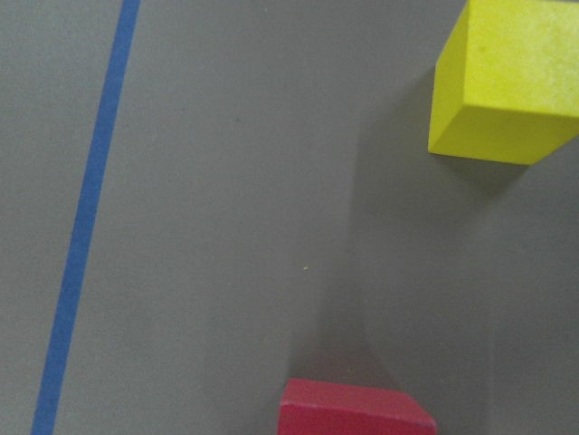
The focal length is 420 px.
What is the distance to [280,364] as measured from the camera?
183 mm

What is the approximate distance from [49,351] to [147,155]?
10.1 centimetres

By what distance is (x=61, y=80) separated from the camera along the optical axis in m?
0.216

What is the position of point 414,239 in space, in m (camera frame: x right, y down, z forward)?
(0.056, 0.009, 0.189)

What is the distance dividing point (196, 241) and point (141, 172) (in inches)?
1.74

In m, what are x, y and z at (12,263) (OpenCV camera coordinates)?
(-0.132, 0.021, 0.199)

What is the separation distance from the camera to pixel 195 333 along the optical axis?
7.39 inches

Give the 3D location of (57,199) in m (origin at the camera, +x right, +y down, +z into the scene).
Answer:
(-0.113, -0.009, 0.204)

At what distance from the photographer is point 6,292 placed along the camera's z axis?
0.645ft

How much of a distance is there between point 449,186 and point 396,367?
8.4cm

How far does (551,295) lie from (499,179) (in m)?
0.055

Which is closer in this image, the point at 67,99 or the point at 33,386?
the point at 33,386

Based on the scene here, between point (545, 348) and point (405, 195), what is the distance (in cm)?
8.7

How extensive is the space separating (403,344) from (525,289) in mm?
58

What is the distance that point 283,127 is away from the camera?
20.3 centimetres

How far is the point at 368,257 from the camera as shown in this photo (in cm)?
18.9

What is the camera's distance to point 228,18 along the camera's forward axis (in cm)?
21.6

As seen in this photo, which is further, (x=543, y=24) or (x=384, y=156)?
(x=384, y=156)

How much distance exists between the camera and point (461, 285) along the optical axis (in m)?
0.184

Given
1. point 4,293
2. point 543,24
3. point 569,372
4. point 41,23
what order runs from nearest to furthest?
point 543,24 → point 569,372 → point 4,293 → point 41,23

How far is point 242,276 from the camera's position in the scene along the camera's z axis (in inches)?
7.52

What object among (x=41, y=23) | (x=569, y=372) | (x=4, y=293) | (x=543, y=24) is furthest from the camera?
(x=41, y=23)

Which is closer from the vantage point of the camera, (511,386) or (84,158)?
(511,386)
